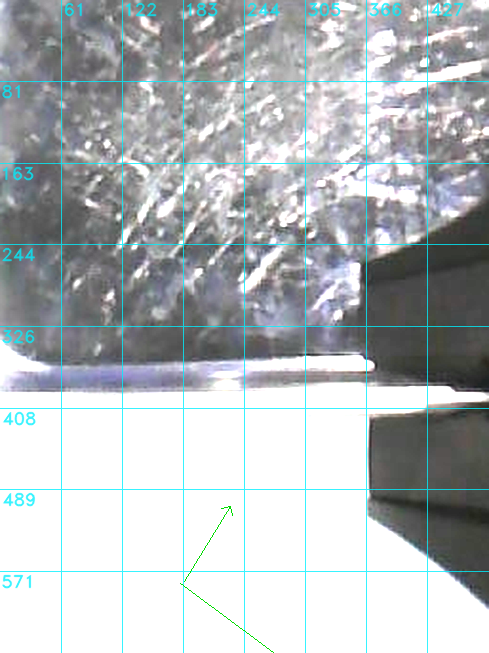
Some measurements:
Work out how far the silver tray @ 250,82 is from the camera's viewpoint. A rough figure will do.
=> about 6 inches
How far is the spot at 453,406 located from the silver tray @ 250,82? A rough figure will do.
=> about 3 inches
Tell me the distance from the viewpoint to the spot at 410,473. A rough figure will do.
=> about 4 inches
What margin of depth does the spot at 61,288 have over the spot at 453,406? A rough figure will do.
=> about 2 inches
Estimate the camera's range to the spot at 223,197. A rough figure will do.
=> about 6 inches
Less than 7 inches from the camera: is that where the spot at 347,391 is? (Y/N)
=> Y
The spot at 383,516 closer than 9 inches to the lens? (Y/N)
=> Y
